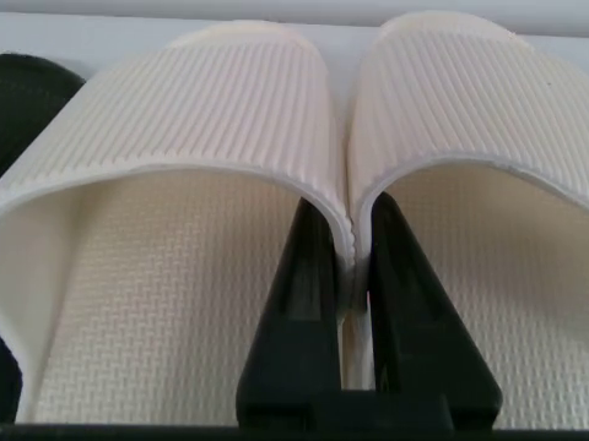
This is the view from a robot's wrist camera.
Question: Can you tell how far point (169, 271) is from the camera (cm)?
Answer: roughly 15.1 centimeters

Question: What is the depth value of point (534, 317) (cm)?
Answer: roughly 13.6 centimeters

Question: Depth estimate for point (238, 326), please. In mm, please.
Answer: roughly 139 millimeters

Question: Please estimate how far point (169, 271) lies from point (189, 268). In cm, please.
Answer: roughly 0.7 centimeters

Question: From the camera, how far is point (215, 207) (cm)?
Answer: roughly 15.5 centimeters

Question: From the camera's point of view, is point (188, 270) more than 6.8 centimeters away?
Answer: yes

